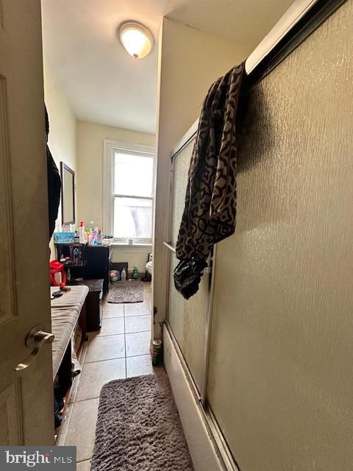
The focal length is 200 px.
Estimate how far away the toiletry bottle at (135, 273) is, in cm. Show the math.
Opposite edges: (135, 266), (135, 279)
Physical size ≈ 23.5 cm
Size in pixels = 279 - 266 = 13 px
Depth = focal length × physical size / size in pixels = 200 × 23.5 / 13 = 361.5 cm
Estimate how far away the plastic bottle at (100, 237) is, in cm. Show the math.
Opposite edges: (99, 229), (99, 245)
Physical size ≈ 22.4 cm
Size in pixels = 245 - 229 = 16 px
Depth = focal length × physical size / size in pixels = 200 × 22.4 / 16 = 280.0 cm
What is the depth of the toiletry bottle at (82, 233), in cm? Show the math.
Opposite edges: (81, 221), (82, 243)
Physical size ≈ 31.4 cm
Size in pixels = √((82 - 81)² + (243 - 221)²) = 22 px
Depth = focal length × physical size / size in pixels = 200 × 31.4 / 22 = 285.5 cm
